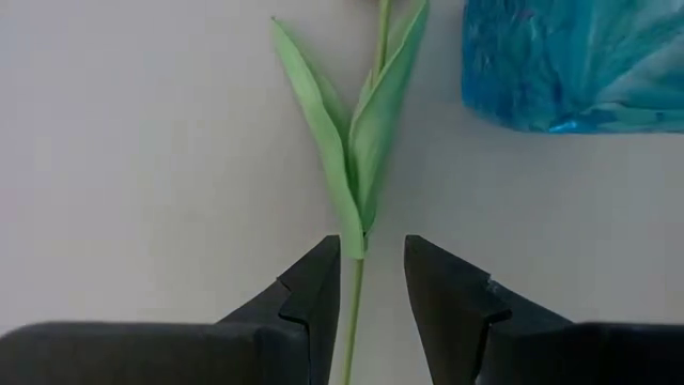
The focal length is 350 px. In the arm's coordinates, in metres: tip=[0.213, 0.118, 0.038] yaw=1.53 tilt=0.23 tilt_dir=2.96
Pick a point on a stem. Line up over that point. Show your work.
Stem: at (357, 261)
Where the gripper would land: (369, 236)
Gap right in the image: about -0.004 m
Gap up in the image: about -0.014 m
Image right, in the arm's axes = (cos(yaw), sin(yaw)) = (cos(1.53), sin(1.53)) = (0.041, 0.999)
Image up, in the arm's axes = (-sin(yaw), cos(yaw)) = (-0.999, 0.041)
Move = gap right * image right + gap up * image up = -0.004 * (0.041, 0.999) + (-0.014) * (-0.999, 0.041) = (0.014, -0.005) m
New position = tip + move = (0.213, 0.118) + (0.014, -0.005) = (0.227, 0.113) m
Length of the move = sqrt(0.014^2 + (-0.005)^2) = 0.015 m
Lined up before moving (within 0.02 m)? 0.015 < 0.02, so yes
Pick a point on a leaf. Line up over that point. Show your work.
Leaf: at (302, 79)
Where the gripper would land: (369, 236)
Gap right in the image: about -0.025 m
Gap up in the image: about 0.060 m
Image right, in the arm's axes = (cos(yaw), sin(yaw)) = (cos(1.53), sin(1.53)) = (0.041, 0.999)
Image up, in the arm's axes = (-sin(yaw), cos(yaw)) = (-0.999, 0.041)
Move = gap right * image right + gap up * image up = -0.025 * (0.041, 0.999) + 0.060 * (-0.999, 0.041) = (-0.061, -0.023) m
New position = tip + move = (0.213, 0.118) + (-0.061, -0.023) = (0.152, 0.095) m
Length of the move = sqrt((-0.061)^2 + (-0.023)^2) = 0.065 m
Lined up before moving (within 0.02 m)? 0.065 >= 0.02, so no
